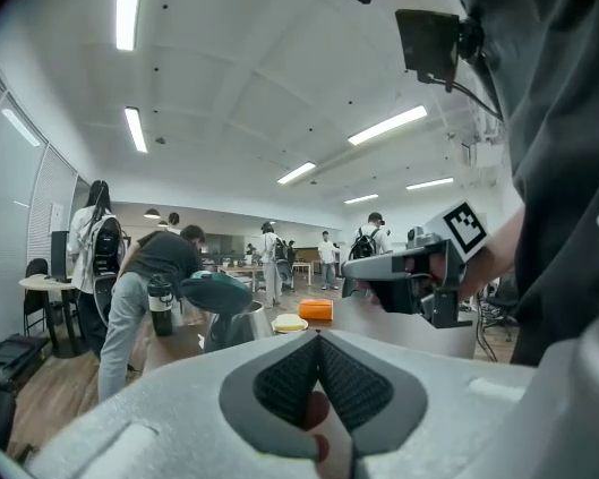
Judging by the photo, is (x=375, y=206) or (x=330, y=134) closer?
(x=330, y=134)

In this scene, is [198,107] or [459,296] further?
[198,107]

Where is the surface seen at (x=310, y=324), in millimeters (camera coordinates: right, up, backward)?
(43, -367, -688)

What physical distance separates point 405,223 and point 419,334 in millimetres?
5609

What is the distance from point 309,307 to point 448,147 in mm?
4582

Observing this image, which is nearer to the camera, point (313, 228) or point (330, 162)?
point (330, 162)

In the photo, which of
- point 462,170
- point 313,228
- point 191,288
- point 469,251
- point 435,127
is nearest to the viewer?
point 469,251

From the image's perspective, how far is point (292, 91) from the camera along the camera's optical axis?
7.996 feet

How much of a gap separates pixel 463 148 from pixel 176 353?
4.185 meters

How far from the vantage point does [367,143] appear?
345.2 cm

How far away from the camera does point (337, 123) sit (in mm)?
3114

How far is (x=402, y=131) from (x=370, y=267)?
13.293ft

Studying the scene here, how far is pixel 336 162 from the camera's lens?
14.339ft

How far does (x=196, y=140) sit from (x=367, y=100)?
12.368 ft

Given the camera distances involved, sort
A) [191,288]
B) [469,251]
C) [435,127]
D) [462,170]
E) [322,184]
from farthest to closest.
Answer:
1. [322,184]
2. [462,170]
3. [435,127]
4. [191,288]
5. [469,251]

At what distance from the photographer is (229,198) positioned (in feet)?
15.002

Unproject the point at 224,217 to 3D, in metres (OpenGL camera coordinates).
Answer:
(-2.384, 0.692, -5.331)

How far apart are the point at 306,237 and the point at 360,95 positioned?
500.8 centimetres

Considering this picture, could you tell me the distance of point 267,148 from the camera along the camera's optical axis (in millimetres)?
4077

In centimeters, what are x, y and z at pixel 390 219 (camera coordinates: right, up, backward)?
(319.9, 76.0, -555.4)

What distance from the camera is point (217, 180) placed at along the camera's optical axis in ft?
14.405

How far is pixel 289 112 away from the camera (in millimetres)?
2952

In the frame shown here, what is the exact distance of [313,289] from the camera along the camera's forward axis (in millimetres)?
4977
